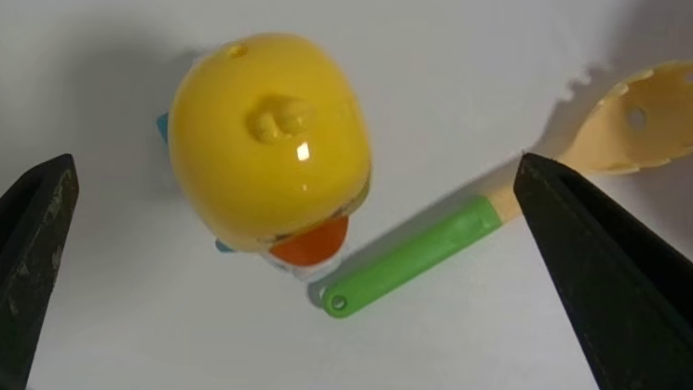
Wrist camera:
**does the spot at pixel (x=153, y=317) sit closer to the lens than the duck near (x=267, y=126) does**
No.

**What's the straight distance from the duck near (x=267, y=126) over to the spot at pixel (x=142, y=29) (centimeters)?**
Around 14.5 cm.

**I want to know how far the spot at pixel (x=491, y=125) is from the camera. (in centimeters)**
Around 26.6 cm.

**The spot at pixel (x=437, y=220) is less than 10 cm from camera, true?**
No.

